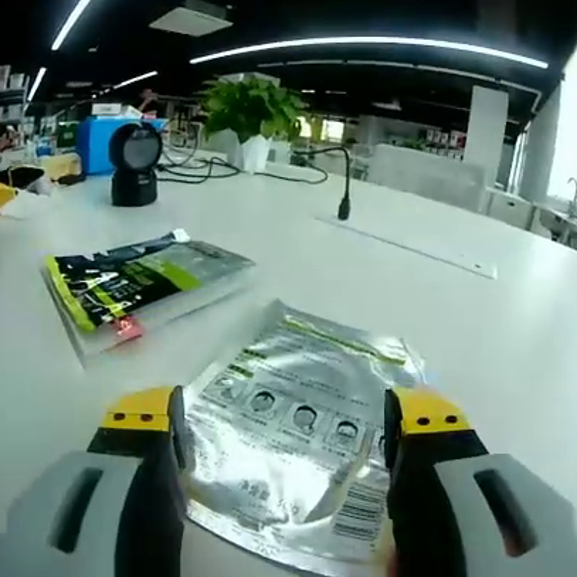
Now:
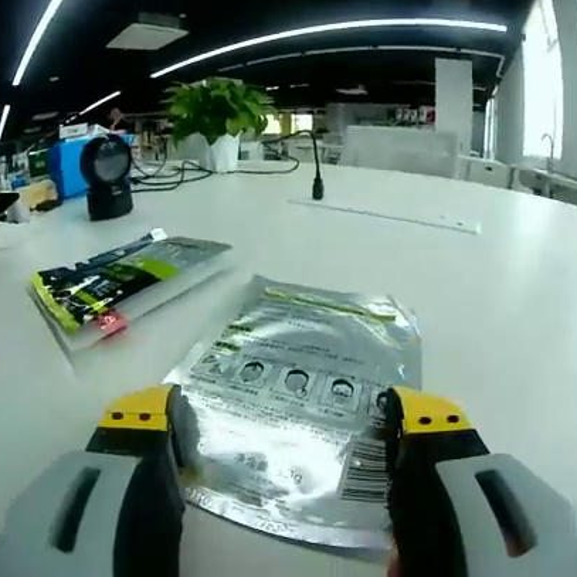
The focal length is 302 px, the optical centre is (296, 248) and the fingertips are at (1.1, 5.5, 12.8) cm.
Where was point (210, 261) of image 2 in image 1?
[232, 277]
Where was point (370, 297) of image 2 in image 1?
[383, 338]
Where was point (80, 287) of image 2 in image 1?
[97, 281]
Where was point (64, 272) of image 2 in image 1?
[81, 261]
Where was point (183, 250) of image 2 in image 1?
[205, 258]
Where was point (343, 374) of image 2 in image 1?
[349, 416]
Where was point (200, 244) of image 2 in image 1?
[222, 255]
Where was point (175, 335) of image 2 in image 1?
[189, 350]
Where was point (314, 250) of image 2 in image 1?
[334, 277]
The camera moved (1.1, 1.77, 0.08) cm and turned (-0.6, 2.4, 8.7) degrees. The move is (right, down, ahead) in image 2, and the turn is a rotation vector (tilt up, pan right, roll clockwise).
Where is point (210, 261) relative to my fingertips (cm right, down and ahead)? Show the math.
Same point in image 1: (232, 277)
Lens distortion: small
With the camera's turn undone = (232, 277) rotated by (0.6, -2.4, -8.7) degrees = (224, 284)
Shift in y = 284 - 261 = 23 px
Pixels from centre = 284 - 248 = 36 px
Depth = (focal length * move down - pixels from centre * move ahead) / shift = (302 * 1.77 - 36 * 0.08) / 23 = (534.54 - 2.88) / 23 = 531.66 / 23 = 23.1 cm
Right of the camera ~ -6.8 cm
Down from the camera ~ 1.0 cm
From the fingertips = (right, down, depth) - fingertips = (-6.8, 1.0, 23.1) - (1.1, 5.5, 12.8) = (-7.9, -4.5, 10.3) cm
Between the fingers? no
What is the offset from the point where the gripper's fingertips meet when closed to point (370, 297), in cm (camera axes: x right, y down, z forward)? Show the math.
Same point in image 1: (383, 338)
Lens distortion: too large to triangulate
Estimated depth ~ 20.6 cm
Right of the camera ~ 5.2 cm
Down from the camera ~ 3.4 cm
From the fingertips = (right, down, depth) - fingertips = (5.2, 3.4, 20.6) - (1.1, 5.5, 12.8) = (4.1, -2.1, 7.8) cm
Between the fingers? no
